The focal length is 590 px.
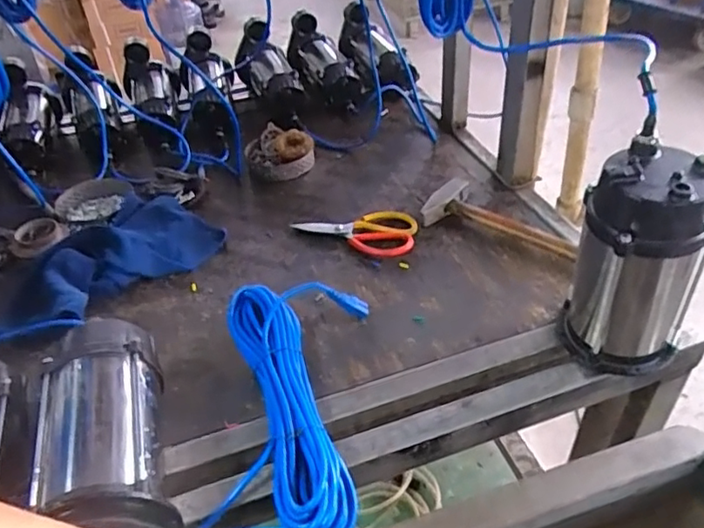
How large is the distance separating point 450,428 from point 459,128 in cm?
68.7

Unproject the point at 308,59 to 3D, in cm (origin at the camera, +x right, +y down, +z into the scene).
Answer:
(-10.1, -46.9, 136.3)

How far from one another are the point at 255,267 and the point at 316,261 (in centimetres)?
9.9

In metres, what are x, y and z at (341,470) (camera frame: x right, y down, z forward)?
(-0.012, 0.222, 0.637)

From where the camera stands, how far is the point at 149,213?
3.266 feet

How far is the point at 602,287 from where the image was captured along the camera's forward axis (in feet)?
2.257

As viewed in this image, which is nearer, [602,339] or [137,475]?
[137,475]

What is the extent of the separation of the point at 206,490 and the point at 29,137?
0.826 m

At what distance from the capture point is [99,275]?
879 mm

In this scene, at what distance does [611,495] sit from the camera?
0.632 m

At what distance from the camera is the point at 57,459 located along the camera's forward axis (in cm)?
55.9

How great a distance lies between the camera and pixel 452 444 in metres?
0.703

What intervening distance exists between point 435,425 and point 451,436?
0.029 meters

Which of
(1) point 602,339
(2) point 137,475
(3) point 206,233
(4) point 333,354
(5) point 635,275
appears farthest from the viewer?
(3) point 206,233

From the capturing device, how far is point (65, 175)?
48.03 inches

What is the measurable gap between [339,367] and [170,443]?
22.2 centimetres

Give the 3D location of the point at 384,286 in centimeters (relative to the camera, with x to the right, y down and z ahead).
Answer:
(4.9, 3.3, 88.5)

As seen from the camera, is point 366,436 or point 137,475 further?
point 366,436

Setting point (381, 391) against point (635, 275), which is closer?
point (635, 275)

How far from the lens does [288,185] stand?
1.114 meters

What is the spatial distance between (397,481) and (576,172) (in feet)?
2.890

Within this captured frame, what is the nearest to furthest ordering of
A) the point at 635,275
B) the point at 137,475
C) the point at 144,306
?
the point at 137,475
the point at 635,275
the point at 144,306

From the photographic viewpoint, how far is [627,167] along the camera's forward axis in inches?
23.75
